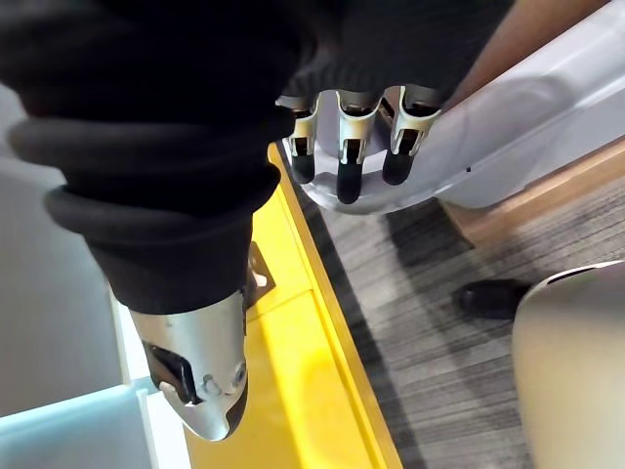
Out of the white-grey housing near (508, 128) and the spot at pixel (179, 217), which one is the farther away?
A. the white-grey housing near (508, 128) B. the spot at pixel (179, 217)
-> A
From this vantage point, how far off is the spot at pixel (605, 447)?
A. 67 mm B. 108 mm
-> B
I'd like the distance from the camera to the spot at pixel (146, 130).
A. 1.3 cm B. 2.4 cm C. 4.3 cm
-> C
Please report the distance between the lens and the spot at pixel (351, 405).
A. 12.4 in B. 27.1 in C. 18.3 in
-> C
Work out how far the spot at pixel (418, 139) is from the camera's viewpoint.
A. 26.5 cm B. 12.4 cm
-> B
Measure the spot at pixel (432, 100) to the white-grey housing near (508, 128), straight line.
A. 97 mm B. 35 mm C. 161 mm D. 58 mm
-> D
